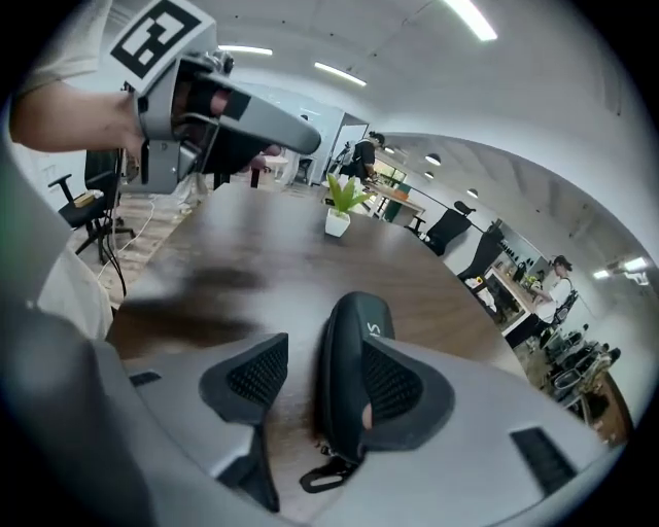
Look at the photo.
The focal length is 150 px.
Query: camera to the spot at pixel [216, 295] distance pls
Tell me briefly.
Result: It's 0.159 meters away.
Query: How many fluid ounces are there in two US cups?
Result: Two US cups contain 16 US fluid ounces.
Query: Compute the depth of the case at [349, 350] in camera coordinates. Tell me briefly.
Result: I'd estimate 0.119 meters.
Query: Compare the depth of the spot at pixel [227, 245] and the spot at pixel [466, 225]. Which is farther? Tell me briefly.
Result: The more distant is the spot at pixel [466, 225].
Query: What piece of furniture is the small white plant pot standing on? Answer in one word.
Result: Table
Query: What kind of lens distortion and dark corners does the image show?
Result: Wide fisheye distortion with black corners
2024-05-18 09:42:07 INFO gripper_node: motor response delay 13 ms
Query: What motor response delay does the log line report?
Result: 13 ms
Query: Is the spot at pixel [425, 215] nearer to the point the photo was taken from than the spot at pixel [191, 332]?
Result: no
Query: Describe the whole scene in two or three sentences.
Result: A grey gripper with dark textured pads reaches over a brown table toward a dark, elongated object, while a second gripper device with a black-and-white marker is held at the upper left. A small potted plant stands toward the far side of the table. Behind it is a white-walled room with office chairs, desks and a couple of people.
